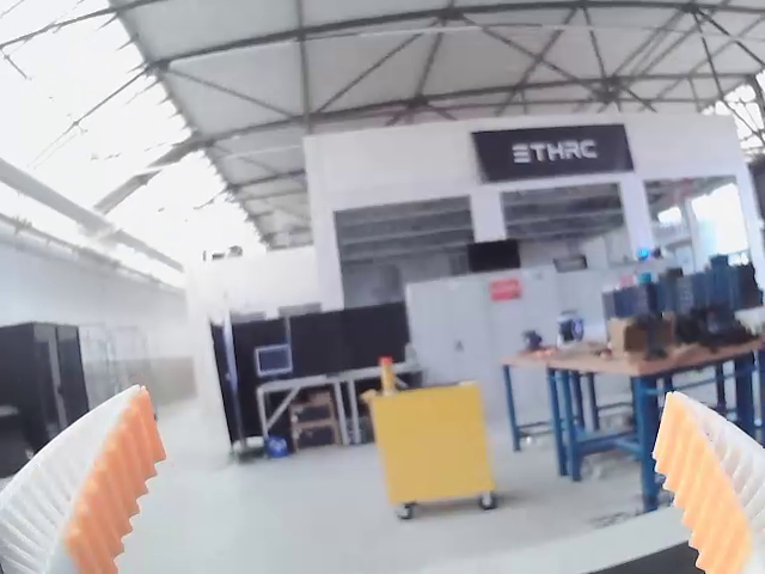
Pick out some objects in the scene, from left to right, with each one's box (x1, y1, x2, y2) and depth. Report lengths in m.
black cabinet: [0, 323, 88, 451], 5.787 m
black partition panel: [0, 324, 59, 451], 5.578 m
black partition panel: [56, 325, 90, 425], 6.361 m
computer monitor: [255, 344, 293, 377], 7.321 m
cardboard box: [292, 421, 341, 451], 7.080 m
yellow tool cart: [365, 361, 496, 519], 4.125 m
black television: [467, 239, 521, 273], 7.347 m
black sign: [472, 124, 634, 182], 7.223 m
red sign: [490, 279, 522, 301], 7.184 m
blue workbench: [503, 341, 765, 512], 4.424 m
black sign: [553, 255, 588, 273], 7.248 m
cardboard box: [608, 316, 674, 353], 3.312 m

